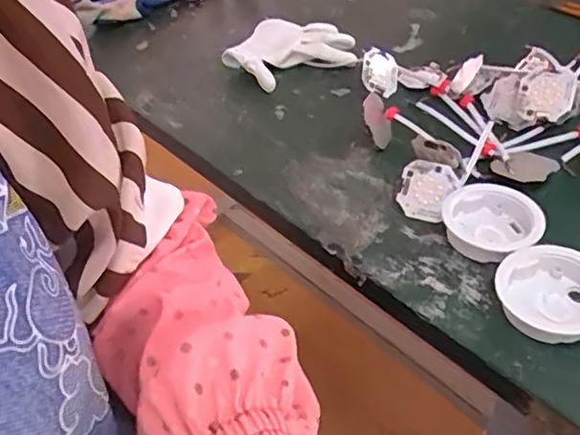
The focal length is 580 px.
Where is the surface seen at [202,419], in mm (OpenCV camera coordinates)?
(-34, 77, 223)

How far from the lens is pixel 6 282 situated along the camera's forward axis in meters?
0.201

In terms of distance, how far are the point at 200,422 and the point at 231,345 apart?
0.033m

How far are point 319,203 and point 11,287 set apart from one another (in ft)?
1.054

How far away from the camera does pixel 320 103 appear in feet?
2.021

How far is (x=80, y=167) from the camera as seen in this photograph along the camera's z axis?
0.249 metres

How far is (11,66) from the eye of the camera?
22.1cm

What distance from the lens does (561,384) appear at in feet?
1.173

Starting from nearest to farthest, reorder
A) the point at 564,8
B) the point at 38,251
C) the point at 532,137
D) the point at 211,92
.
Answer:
the point at 38,251
the point at 532,137
the point at 211,92
the point at 564,8

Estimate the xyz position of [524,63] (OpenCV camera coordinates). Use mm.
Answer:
(239, -156, 592)

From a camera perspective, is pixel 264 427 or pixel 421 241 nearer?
pixel 264 427

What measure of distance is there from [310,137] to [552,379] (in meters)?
0.316

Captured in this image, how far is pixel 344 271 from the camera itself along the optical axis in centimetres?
45.6

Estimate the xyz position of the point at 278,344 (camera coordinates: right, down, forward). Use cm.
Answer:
(-0.5, 5.7, 26.0)

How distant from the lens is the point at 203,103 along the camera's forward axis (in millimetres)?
636

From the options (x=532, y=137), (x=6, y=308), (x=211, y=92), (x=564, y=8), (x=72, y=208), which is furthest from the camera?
(x=564, y=8)

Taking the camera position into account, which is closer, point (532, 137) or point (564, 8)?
point (532, 137)

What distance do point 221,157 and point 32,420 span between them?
0.371m

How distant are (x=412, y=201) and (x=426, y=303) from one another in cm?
9.9

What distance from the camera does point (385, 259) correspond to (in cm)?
44.6

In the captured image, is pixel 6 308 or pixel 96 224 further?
pixel 96 224

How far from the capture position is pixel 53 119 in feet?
0.777

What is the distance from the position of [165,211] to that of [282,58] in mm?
371
